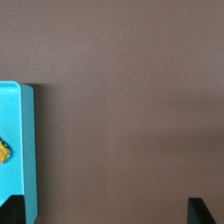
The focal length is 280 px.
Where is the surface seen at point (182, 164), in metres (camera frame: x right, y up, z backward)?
(0.157, -0.117, -0.614)

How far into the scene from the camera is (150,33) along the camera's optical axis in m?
0.588

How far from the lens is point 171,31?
0.586 metres

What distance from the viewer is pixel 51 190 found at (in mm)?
634

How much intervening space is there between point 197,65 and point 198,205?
1.636ft

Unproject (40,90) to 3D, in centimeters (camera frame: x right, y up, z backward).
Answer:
(-15.6, 4.8, -61.2)

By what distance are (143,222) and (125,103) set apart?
0.276 metres

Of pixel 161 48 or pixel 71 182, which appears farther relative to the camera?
pixel 71 182

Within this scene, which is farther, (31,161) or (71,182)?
(71,182)

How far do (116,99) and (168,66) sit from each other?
13.3 centimetres

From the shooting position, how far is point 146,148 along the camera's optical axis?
2.013 feet

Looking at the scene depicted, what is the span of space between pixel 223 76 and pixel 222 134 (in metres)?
0.128

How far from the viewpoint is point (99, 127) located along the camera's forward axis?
614 mm

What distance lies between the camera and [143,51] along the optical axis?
59.3cm

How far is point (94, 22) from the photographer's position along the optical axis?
0.591 metres

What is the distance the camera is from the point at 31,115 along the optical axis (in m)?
0.596

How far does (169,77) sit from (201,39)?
106 millimetres

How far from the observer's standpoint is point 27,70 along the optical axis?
1.996 ft

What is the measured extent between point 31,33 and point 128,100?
25.3cm

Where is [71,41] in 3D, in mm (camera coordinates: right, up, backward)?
(-88, 152, -598)
